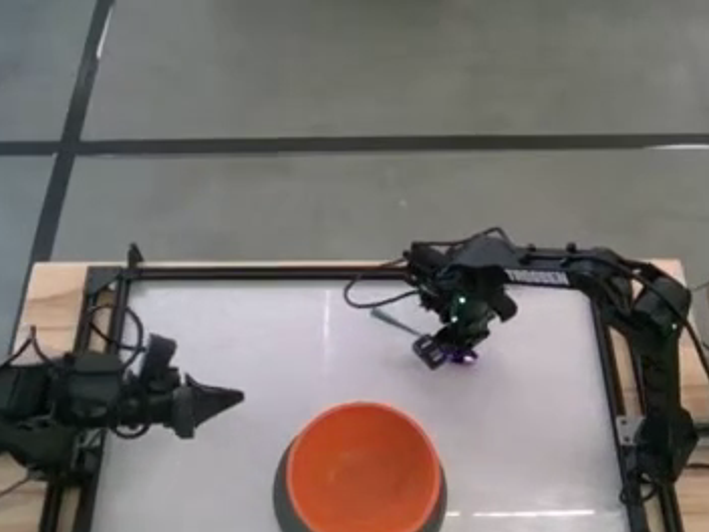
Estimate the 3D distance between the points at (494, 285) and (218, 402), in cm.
40.1
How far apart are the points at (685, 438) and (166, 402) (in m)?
0.721
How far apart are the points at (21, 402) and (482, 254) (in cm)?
60.6
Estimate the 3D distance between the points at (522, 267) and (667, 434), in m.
0.317
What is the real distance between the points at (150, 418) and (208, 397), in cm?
7.6
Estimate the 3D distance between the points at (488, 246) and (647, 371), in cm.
26.3
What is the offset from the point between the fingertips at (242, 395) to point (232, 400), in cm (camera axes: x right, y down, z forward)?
-1.1, 0.5, -1.3
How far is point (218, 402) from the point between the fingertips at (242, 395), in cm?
3.7
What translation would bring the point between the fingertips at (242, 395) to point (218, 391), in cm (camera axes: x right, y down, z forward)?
-2.7, -0.7, -2.7
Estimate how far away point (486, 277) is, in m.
0.868
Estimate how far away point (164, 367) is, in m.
0.779
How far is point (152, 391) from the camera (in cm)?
77.9
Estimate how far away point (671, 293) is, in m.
0.739
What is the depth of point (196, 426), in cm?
73.4
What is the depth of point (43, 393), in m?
0.741
